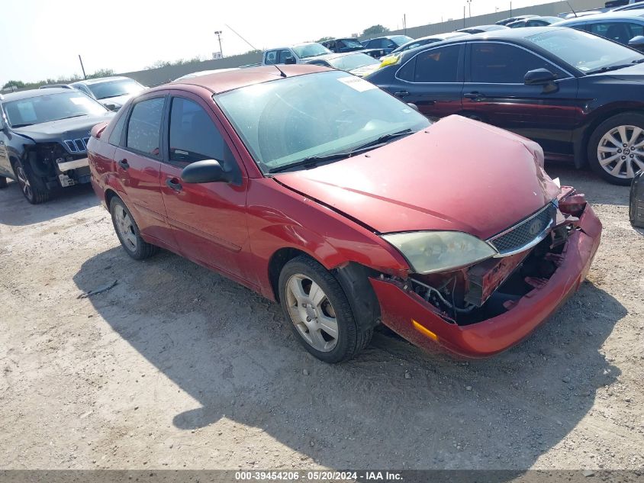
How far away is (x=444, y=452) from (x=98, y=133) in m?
5.03

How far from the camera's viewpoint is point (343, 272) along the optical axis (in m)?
3.00

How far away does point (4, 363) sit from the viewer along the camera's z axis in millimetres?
4123

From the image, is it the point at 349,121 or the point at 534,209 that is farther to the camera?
the point at 349,121

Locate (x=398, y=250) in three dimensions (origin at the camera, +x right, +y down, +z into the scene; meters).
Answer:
(0.39, 0.05, 2.75)

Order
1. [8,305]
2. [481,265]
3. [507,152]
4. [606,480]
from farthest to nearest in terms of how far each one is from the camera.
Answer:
[8,305], [507,152], [481,265], [606,480]

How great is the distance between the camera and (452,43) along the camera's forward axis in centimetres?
680

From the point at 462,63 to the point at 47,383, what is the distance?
5.68 m

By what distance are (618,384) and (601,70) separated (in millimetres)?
4191

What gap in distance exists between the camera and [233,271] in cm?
396

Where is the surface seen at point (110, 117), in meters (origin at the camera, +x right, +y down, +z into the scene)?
(-3.57, -2.08, 9.05)

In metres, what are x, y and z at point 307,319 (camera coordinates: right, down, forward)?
(-0.09, 0.49, 3.39)

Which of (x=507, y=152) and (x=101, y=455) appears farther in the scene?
(x=507, y=152)

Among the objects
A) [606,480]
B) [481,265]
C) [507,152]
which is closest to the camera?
[606,480]

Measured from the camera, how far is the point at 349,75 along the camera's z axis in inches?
182

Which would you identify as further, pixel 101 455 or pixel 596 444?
pixel 101 455

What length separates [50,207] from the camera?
8.46m

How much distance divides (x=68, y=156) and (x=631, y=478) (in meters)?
8.24

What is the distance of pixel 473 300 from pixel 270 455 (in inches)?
52.5

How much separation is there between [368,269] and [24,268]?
15.5 feet

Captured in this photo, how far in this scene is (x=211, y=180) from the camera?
350 cm

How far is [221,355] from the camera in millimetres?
3745

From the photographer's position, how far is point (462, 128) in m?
4.01
